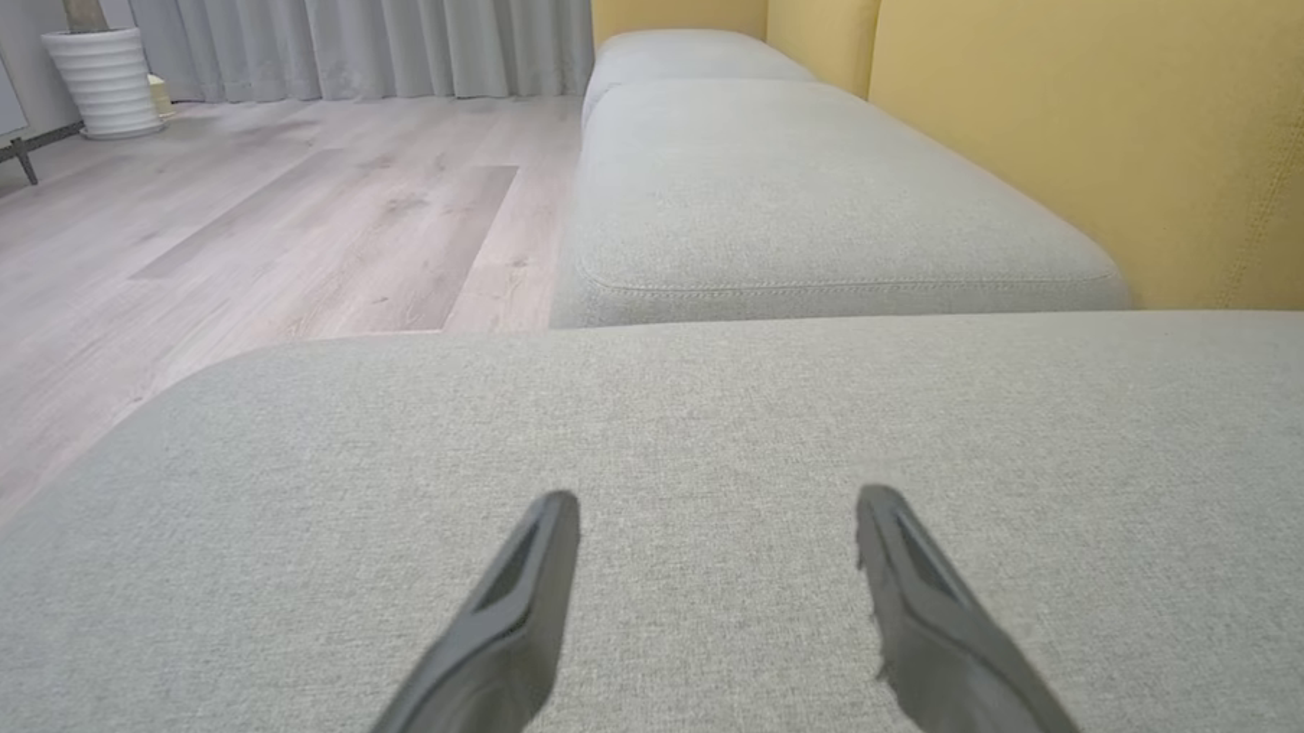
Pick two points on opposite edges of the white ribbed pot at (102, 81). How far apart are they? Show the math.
True size ≈ 28.5 cm
Edge pixels: (69, 90), (148, 71)
Size in pixels = sqrt((148 - 69)^2 + (90 - 71)^2) = 81 px
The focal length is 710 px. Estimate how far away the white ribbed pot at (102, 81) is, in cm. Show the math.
Depth = focal length * true size / size in pixels = 710 * 28.5 / 81 = 249.8 cm
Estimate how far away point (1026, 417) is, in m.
0.349
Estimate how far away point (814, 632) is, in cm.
24.3
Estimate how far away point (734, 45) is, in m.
2.103
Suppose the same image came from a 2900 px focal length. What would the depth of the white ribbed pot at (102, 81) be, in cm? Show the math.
Depth = focal length * true size / size in pixels = 2900 * 28.5 / 81 = 1020.4 cm
